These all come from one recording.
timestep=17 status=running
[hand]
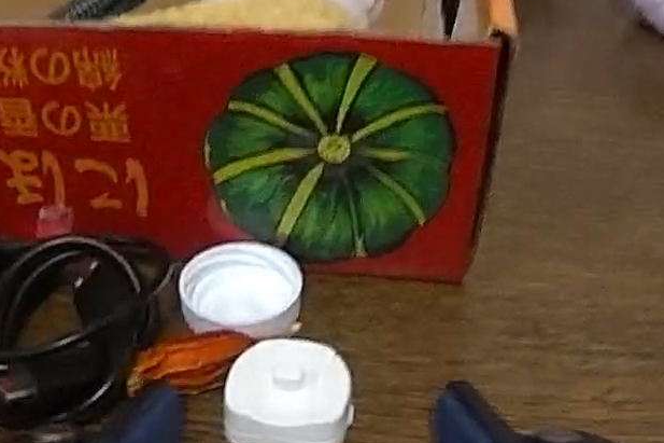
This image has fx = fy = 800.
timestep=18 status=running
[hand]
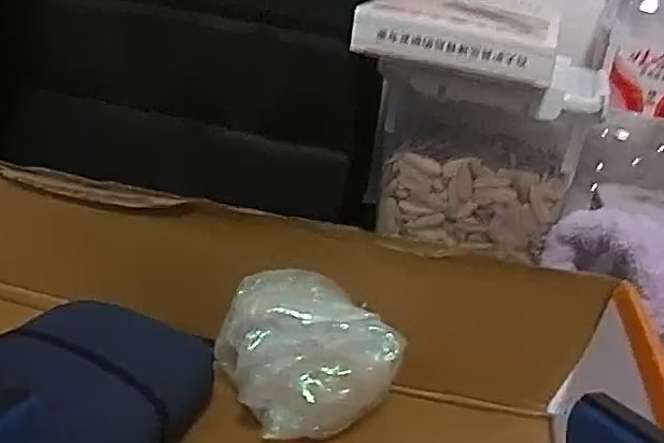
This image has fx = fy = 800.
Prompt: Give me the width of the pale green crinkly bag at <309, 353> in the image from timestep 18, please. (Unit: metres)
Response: About 0.064m.

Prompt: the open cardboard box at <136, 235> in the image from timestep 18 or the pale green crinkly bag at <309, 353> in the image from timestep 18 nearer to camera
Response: The pale green crinkly bag, by the look of it.

